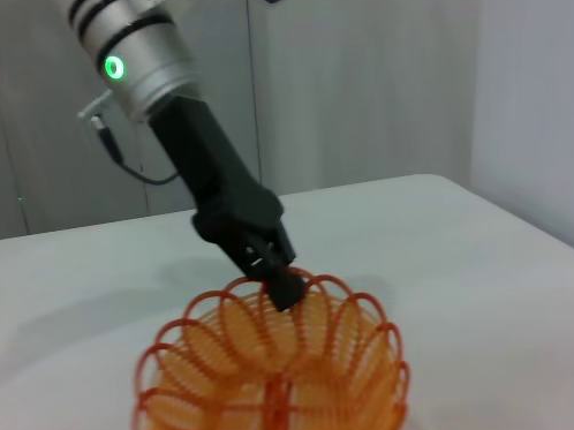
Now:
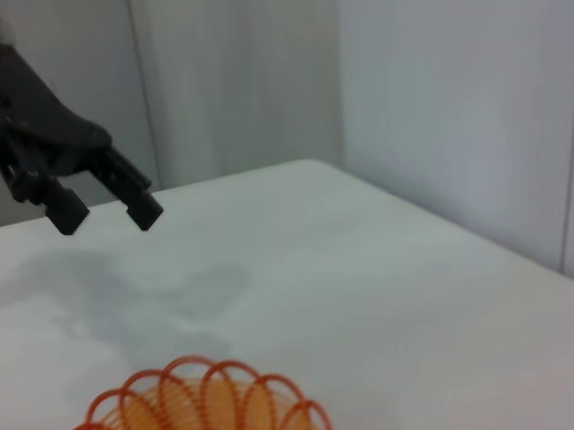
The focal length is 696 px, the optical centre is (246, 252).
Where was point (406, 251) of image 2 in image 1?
[541, 290]
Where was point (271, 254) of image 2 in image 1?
[384, 278]
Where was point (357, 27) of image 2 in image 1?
[499, 34]
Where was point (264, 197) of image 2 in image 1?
[378, 214]
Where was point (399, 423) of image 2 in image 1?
out of view
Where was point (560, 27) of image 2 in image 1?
out of view
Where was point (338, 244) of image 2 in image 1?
[461, 274]
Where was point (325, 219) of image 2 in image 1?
[446, 244]
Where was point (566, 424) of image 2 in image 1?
out of view
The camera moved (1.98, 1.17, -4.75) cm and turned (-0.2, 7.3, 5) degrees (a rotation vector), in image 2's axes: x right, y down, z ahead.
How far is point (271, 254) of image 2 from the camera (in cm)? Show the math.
Match in image 1: (384, 278)
Lens distortion: small
Corrected for the turn = (384, 278) rotated by (0.2, -7.3, -5) degrees = (295, 267)
Disparity in x = 295 - 271 = 24 px
Pixels from centre = 295 - 246 = 49 px
Depth = (focal length * move right - pixels from centre * move ahead) / disparity = (696 * 1.98 - 49 * (-4.75)) / 24 = (1378.08 - (-232.75)) / 24 = 1610.83 / 24 = 67.1 cm
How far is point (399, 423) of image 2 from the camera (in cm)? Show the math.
Match in image 1: out of view, so can't triangulate
Depth ≈ 43.9 cm
